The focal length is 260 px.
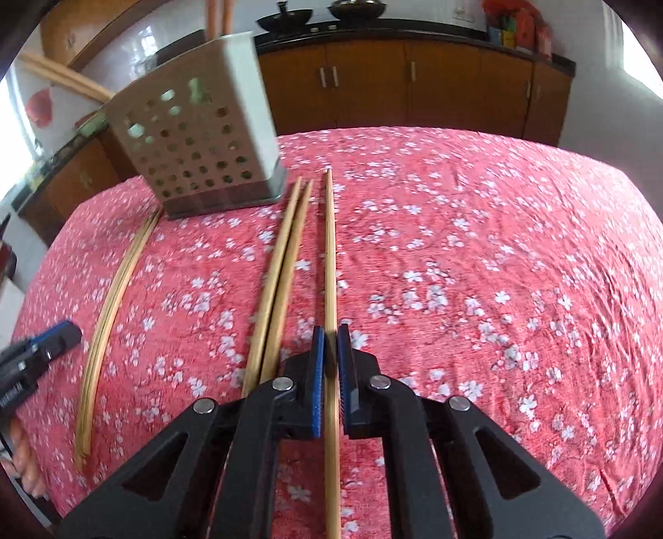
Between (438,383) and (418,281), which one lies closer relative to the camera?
(438,383)

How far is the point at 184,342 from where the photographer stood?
137 millimetres

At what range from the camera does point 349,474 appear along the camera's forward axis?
0.288 feet

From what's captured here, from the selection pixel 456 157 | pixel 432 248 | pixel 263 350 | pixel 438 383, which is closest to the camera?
pixel 438 383

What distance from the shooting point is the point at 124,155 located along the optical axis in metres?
1.155

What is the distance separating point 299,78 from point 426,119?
27.27 inches

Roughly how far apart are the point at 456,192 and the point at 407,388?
0.583 ft

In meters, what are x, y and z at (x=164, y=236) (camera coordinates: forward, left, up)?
(0.210, 0.163, 0.032)

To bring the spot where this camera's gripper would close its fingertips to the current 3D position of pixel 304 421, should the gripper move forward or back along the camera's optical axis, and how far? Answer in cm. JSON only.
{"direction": "back", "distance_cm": 6.3}

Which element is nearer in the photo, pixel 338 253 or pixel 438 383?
pixel 438 383

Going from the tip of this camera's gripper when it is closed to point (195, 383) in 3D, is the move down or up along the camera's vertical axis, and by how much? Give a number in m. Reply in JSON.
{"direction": "down", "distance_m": 0.029}

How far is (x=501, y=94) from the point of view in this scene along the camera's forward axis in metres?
0.922

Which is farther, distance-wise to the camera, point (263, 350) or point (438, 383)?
point (263, 350)

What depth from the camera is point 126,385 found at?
121 mm

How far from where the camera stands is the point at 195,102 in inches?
5.13

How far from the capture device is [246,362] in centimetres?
12.8

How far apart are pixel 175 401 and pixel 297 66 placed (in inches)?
51.45

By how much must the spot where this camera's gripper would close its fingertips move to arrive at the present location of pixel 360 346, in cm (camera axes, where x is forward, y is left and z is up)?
(-0.3, -1.4, -0.3)

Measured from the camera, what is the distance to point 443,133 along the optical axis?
0.266 m

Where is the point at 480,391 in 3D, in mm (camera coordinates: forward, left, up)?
(101, -74, -60)

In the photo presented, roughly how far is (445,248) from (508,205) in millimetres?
91

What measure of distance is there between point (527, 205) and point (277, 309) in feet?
0.742

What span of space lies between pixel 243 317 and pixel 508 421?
159 mm

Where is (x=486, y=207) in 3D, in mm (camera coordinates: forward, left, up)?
(179, -129, 51)

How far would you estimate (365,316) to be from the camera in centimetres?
13.6

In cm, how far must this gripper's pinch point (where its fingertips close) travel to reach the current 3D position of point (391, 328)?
3.1

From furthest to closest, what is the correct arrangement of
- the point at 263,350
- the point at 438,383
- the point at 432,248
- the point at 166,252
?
1. the point at 166,252
2. the point at 432,248
3. the point at 263,350
4. the point at 438,383
